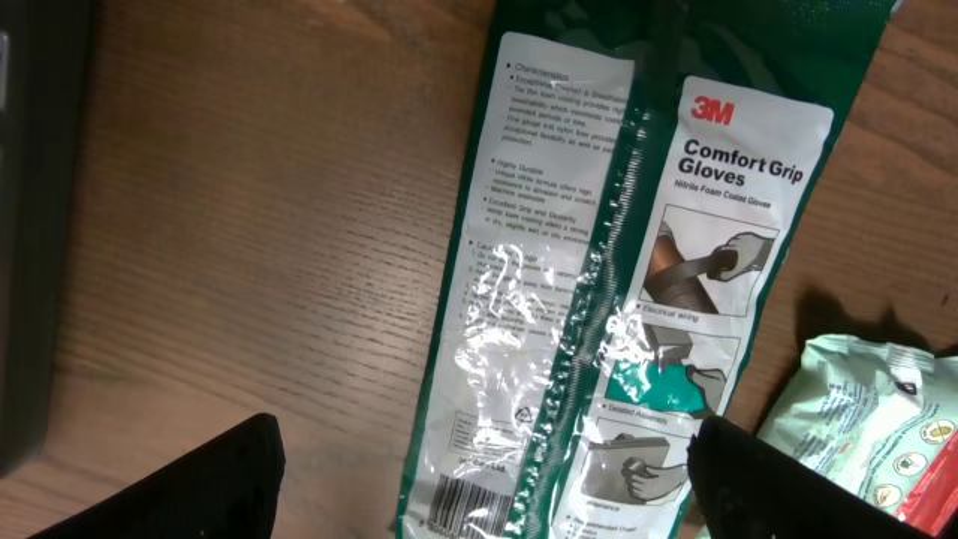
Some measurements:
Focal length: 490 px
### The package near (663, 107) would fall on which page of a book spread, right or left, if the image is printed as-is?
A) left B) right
B)

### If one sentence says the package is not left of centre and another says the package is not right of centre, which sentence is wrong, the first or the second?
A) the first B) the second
B)

